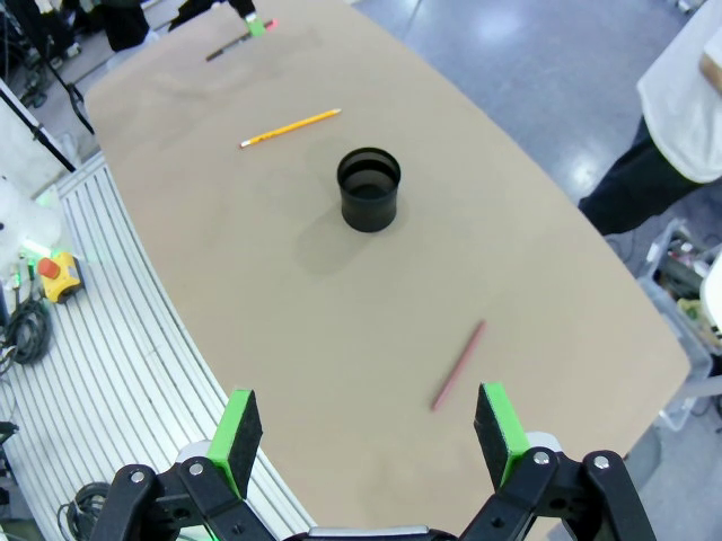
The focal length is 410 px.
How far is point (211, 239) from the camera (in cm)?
59.7
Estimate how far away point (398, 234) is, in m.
0.593
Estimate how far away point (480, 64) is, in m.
1.944
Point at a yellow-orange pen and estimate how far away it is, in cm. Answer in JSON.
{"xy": [334, 112], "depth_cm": 65.9}
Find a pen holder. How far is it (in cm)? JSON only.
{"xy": [369, 174], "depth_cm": 56.6}
